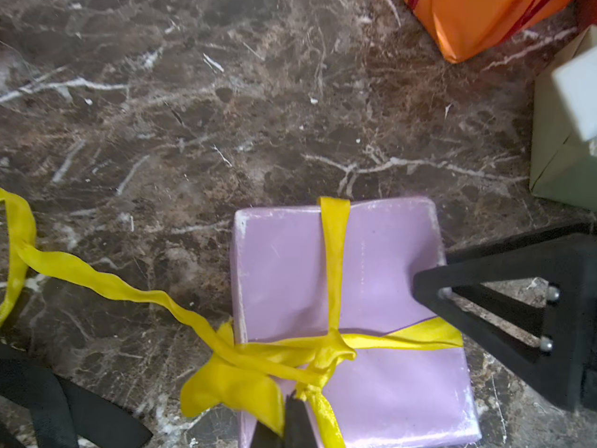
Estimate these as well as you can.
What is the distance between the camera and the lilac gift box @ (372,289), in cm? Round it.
18
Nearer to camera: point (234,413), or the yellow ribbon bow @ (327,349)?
yellow ribbon bow @ (327,349)
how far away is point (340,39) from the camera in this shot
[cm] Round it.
34
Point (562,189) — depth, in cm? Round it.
30
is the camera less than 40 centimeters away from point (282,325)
Yes.
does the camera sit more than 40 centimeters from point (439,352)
No.
